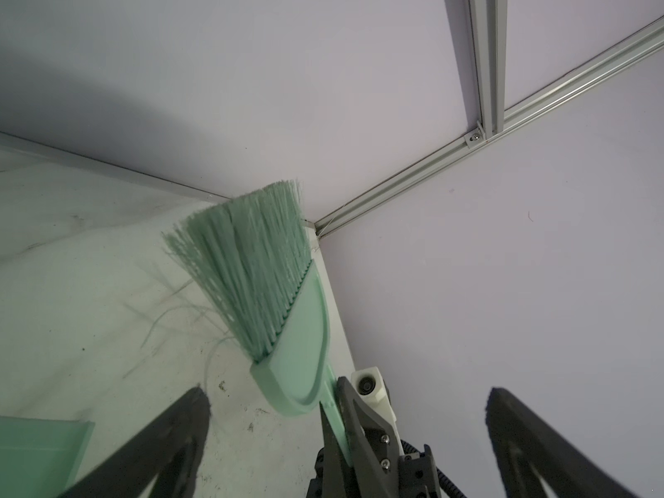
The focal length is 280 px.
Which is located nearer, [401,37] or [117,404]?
[117,404]

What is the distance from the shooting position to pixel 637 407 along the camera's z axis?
380 mm

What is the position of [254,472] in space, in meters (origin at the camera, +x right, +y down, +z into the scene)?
(-0.081, 0.222, 0.308)

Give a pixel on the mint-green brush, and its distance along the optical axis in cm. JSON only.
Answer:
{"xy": [301, 345], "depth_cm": 15.7}

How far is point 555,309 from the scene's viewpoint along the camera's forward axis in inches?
17.26

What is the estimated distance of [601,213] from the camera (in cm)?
41.4

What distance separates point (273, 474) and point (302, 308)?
0.261 meters

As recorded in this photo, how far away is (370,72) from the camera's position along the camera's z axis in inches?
12.58

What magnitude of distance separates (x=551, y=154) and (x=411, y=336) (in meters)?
0.399

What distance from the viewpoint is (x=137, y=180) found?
33.1 cm

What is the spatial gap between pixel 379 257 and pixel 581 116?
421mm

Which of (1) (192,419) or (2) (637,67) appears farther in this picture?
(2) (637,67)

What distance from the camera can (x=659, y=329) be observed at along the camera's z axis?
37.2cm

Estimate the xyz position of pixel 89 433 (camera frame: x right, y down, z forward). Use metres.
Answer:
(-0.177, 0.127, 0.221)

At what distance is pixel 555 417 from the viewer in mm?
430

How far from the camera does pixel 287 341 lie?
0.140 metres

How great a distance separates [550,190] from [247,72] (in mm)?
491

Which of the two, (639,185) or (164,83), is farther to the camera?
(639,185)
